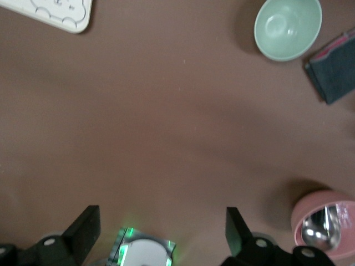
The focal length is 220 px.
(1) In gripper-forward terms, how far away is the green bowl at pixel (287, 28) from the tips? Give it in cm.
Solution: The approach depth from the fingertips to the green bowl at pixel (287, 28) is about 29.7 cm.
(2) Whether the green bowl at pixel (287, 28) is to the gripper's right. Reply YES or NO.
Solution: YES
